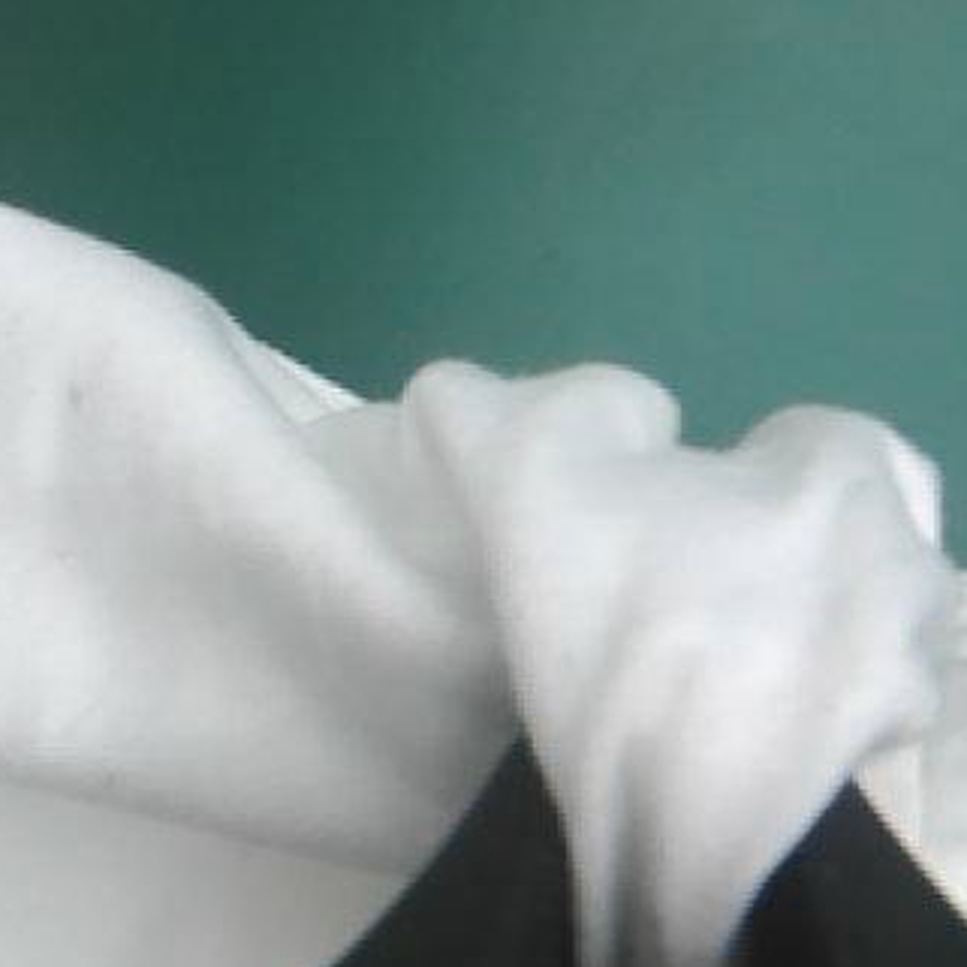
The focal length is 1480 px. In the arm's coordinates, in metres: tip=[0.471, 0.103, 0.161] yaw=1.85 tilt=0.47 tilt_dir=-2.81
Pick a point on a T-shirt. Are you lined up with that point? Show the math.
T-shirt: pixel (688, 649)
Where the gripper would land: (670, 845)
Error right in the picture ~ 0.001 m
Error up in the picture ~ 0.016 m
Picture right, in the arm's axes = (cos(yaw), sin(yaw)) = (cos(1.85), sin(1.85)) = (-0.276, 0.961)
Picture up, in the arm's axes = (-sin(yaw), cos(yaw)) = (-0.961, -0.276)
Move = error right * picture right + error up * picture up = 0.001 * (-0.276, 0.961) + 0.016 * (-0.961, -0.276) = (-0.016, -0.003) m
Target = tip + move = (0.471, 0.103) + (-0.016, -0.003) = (0.455, 0.100) m
Length of the move = sqrt((-0.016)**2 + (-0.003)**2) = 0.016 m
Lined up (within 0.02 m)? 0.016 < 0.02, so yes
